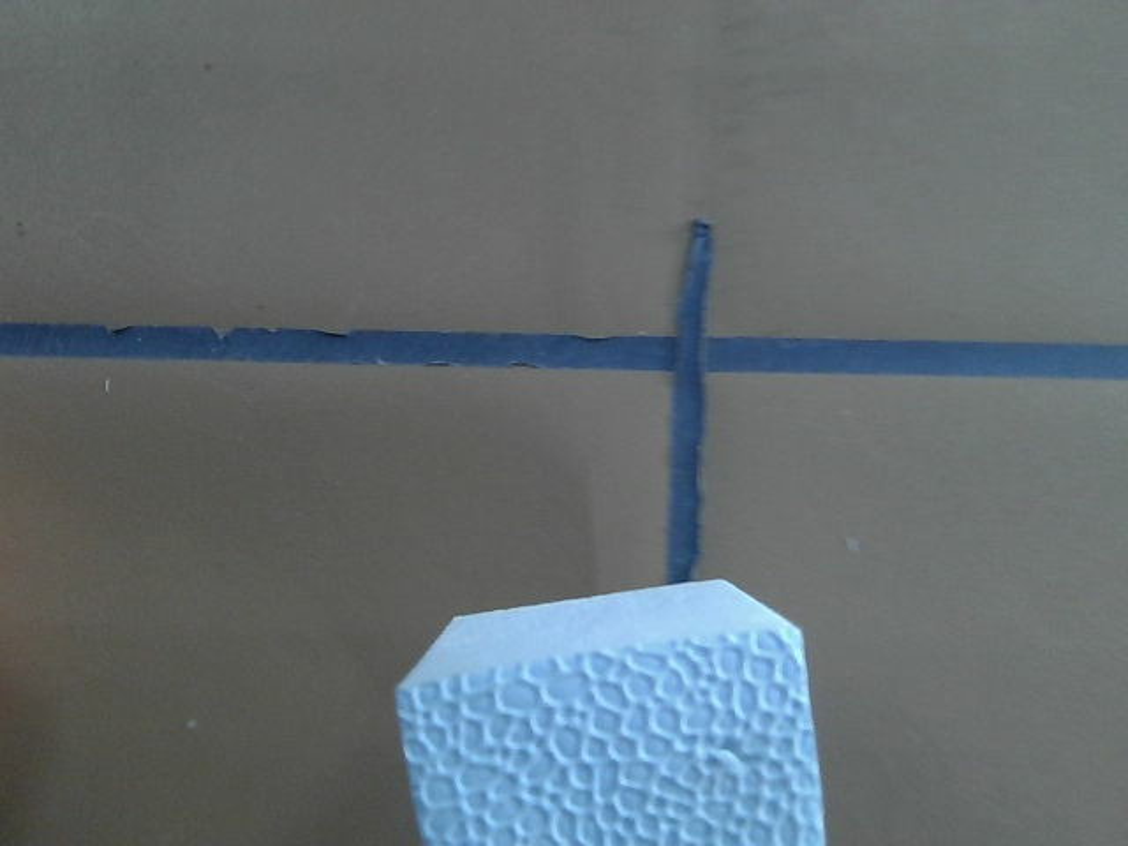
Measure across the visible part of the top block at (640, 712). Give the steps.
Physical size ≈ 6.8 cm
Opposite edges: (399, 712), (809, 712)
Apparent size = 809 - 399 = 410 px
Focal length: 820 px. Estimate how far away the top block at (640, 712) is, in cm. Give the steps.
Depth = focal length * physical size / apparent size = 820 * 6.8 / 410 = 13.6 cm
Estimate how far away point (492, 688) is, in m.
0.137
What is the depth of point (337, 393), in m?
0.233
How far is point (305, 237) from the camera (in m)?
0.236
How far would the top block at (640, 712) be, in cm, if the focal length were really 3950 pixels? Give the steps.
Depth = focal length * physical size / apparent size = 3950 * 6.8 / 410 = 65.5 cm
